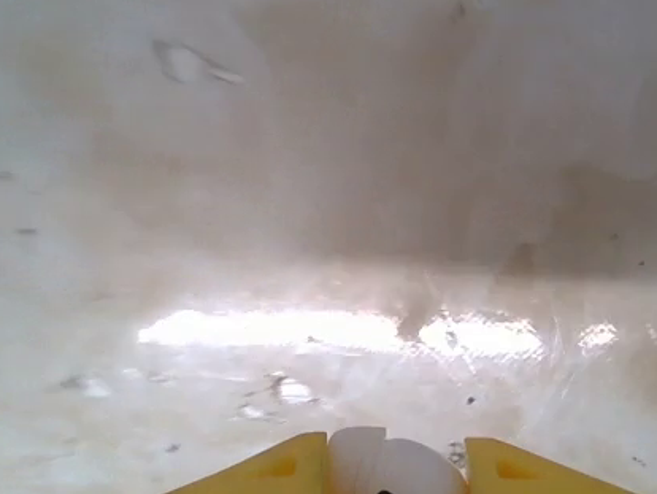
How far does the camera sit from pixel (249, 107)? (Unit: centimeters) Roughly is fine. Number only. 12
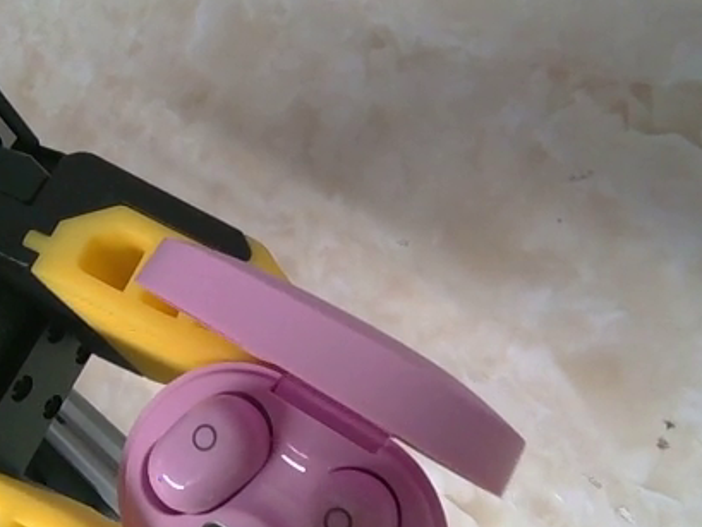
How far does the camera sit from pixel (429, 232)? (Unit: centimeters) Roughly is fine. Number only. 33
